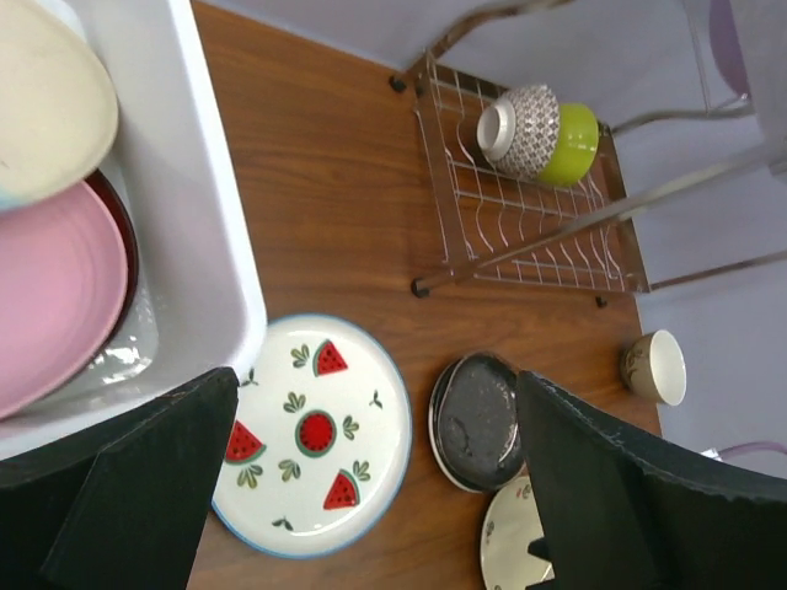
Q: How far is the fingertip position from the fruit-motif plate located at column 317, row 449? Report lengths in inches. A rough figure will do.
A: 12 inches
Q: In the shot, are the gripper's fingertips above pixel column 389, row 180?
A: no
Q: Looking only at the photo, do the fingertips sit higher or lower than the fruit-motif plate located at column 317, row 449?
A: higher
